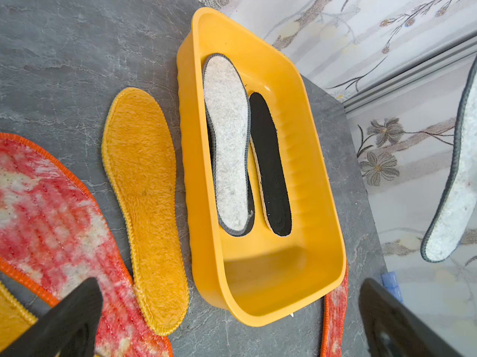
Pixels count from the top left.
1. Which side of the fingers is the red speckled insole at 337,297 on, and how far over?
Right by 181 millimeters
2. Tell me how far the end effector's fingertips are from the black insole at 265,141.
331 millimeters
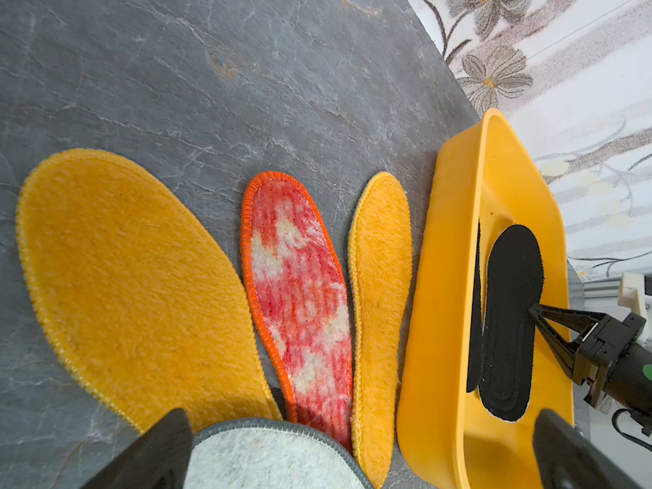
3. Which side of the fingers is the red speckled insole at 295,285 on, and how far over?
Left by 46 millimeters
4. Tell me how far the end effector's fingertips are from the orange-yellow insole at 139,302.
125 millimeters
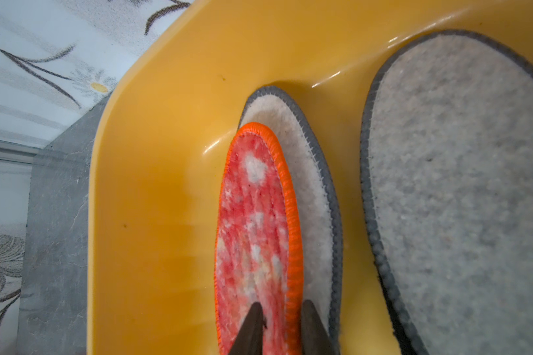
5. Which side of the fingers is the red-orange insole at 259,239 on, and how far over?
Left by 10 millimeters
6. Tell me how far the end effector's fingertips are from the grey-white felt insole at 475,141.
103 millimeters
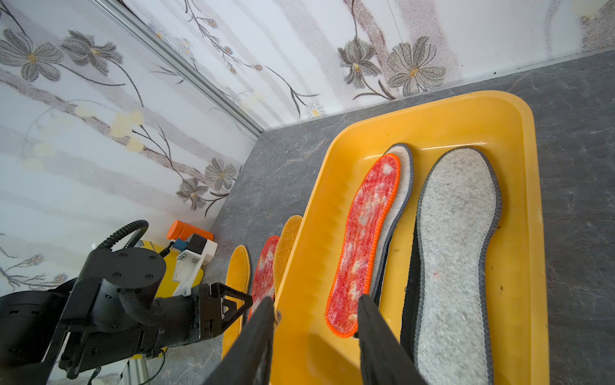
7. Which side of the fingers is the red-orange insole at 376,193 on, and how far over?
Right by 93 millimeters
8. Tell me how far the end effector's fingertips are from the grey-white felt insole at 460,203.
232 millimeters
